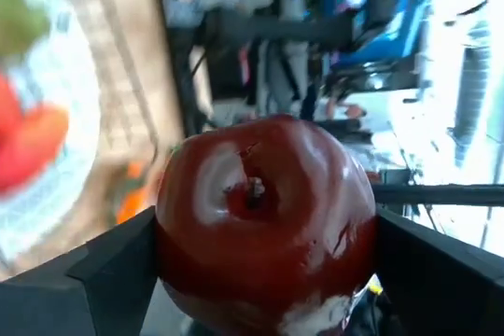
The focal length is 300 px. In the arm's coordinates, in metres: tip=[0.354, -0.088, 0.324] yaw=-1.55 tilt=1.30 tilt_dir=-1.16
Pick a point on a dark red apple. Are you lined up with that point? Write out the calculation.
Dark red apple: pixel (266, 219)
Spot straight below the gripper: left of the image
Offset right in the image ≈ -0.026 m (as if seen from straight overhead; perspective puts the point's pixel right of the landing spot)
Offset up in the image ≈ 0.006 m
Image right, in the arm's axes = (cos(yaw), sin(yaw)) = (cos(-1.55), sin(-1.55)) = (0.021, -1.000)
Image up, in the arm's axes = (-sin(yaw), cos(yaw)) = (1.000, 0.021)
Move = offset right * image right + offset up * image up = -0.026 * (0.021, -1.000) + 0.006 * (1.000, 0.021) = (0.005, 0.026) m
New position = tip + move = (0.354, -0.088) + (0.005, 0.026) = (0.359, -0.062) m
Distance to move = sqrt(0.005^2 + 0.026^2) = 0.026 m
Lined up (within 0.02 m)? 0.026 >= 0.02, so no
